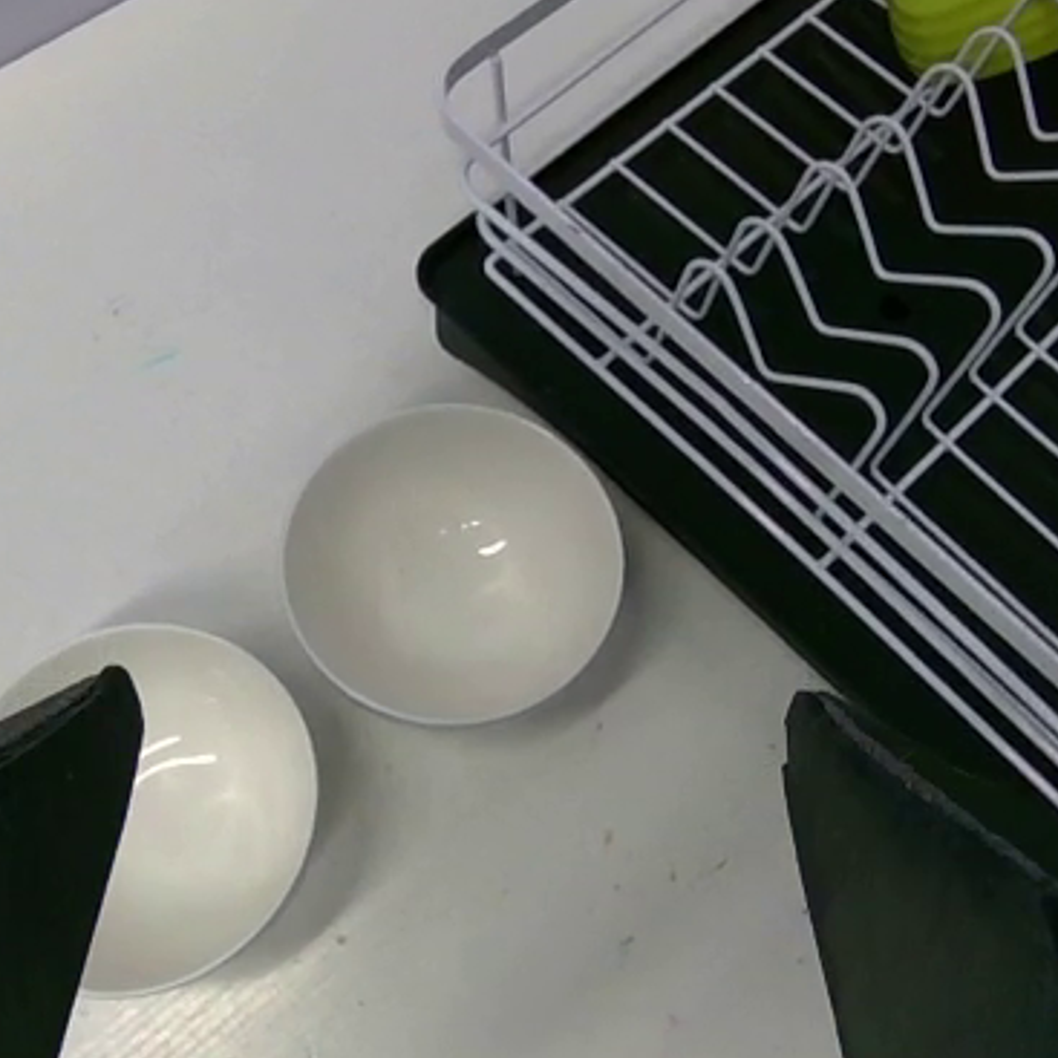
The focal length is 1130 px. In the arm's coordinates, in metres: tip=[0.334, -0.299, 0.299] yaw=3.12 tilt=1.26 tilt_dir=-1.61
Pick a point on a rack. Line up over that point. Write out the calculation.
Rack: pixel (1047, 497)
Spot straight below the gripper: (452, 907)
Gap right in the picture ≈ 0.212 m
Gap up in the picture ≈ 0.142 m
Picture right, in the arm's axes = (cos(yaw), sin(yaw)) = (cos(3.12), sin(3.12)) = (-1.000, 0.022)
Picture up, in the arm's axes = (-sin(yaw), cos(yaw)) = (-0.022, -1.000)
Move = gap right * picture right + gap up * picture up = 0.212 * (-1.000, 0.022) + 0.142 * (-0.022, -1.000) = (-0.215, -0.137) m
New position = tip + move = (0.334, -0.299) + (-0.215, -0.137) = (0.119, -0.436) m
Distance to move = sqrt((-0.215)^2 + (-0.137)^2) = 0.255 m
Lined up to begin with (within 0.02 m)? 0.255 >= 0.02, so no
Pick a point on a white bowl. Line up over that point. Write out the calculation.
White bowl: pixel (454, 552)
Spot straight below the gripper: (452, 907)
Gap right in the picture ≈ -0.004 m
Gap up in the picture ≈ 0.127 m
Picture right, in the arm's axes = (cos(yaw), sin(yaw)) = (cos(3.12), sin(3.12)) = (-1.000, 0.022)
Picture up, in the arm's axes = (-sin(yaw), cos(yaw)) = (-0.022, -1.000)
Move = gap right * picture right + gap up * picture up = -0.004 * (-1.000, 0.022) + 0.127 * (-0.022, -1.000) = (0.001, -0.127) m
New position = tip + move = (0.334, -0.299) + (0.001, -0.127) = (0.335, -0.426) m
Distance to move = sqrt(0.001^2 + (-0.127)^2) = 0.127 m
Lined up to begin with (within 0.02 m)? 0.127 >= 0.02, so no
